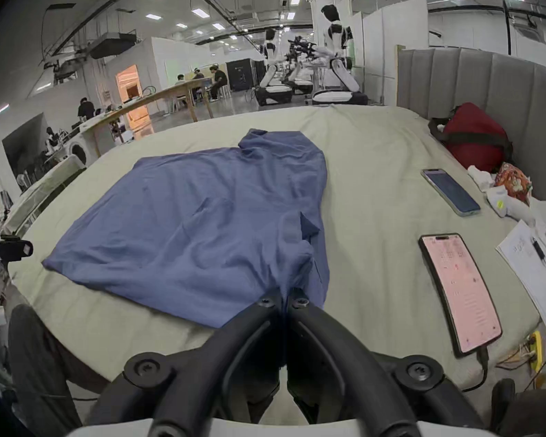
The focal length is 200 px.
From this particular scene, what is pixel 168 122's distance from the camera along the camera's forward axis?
4.292 meters

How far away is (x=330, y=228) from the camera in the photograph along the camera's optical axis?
261mm

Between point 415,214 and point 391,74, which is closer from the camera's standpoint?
point 415,214

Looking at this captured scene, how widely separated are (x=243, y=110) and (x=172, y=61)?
4.858 meters

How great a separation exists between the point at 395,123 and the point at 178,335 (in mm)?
832

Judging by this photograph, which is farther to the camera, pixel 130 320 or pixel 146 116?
pixel 146 116

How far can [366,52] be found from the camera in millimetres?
2371

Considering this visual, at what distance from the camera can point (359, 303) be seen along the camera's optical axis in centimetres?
17.9

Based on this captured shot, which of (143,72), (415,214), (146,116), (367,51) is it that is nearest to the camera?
(415,214)

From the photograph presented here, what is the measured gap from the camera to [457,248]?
186 mm

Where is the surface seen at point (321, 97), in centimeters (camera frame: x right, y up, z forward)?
(56.8, 145.3, 201.0)

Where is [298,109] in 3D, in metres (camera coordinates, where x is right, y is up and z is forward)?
(0.119, 0.536, 0.858)

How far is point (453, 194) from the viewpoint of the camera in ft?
0.860

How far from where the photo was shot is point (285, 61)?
277.8cm

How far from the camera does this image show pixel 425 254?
0.652ft

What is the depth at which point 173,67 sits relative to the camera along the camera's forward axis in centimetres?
505.4

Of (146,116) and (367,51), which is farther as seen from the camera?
(146,116)

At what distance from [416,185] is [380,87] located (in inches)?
128.81

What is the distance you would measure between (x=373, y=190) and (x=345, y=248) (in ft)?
0.467

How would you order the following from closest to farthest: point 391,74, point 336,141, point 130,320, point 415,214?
point 130,320 < point 415,214 < point 336,141 < point 391,74

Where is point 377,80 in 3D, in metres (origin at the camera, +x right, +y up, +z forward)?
(1.702, 2.274, 2.361)

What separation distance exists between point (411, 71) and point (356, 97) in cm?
152.0

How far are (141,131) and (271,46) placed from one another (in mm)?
4001
